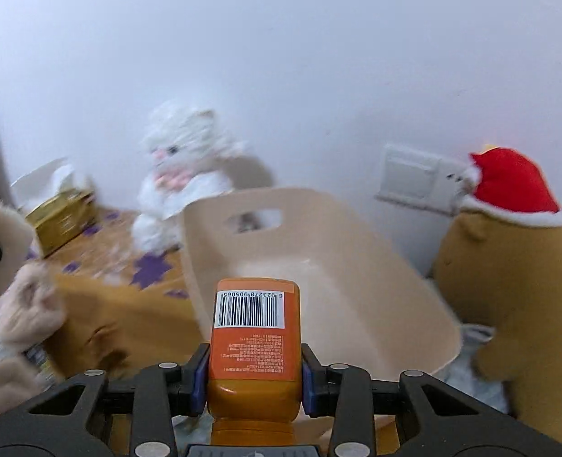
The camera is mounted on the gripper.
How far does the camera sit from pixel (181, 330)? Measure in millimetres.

374 mm.

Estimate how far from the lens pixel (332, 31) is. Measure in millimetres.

405 mm.

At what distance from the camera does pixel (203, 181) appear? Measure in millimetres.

438 mm.

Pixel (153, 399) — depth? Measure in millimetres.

70 mm.

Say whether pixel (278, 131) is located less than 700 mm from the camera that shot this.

Yep.

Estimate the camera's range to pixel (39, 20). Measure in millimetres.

409 mm.

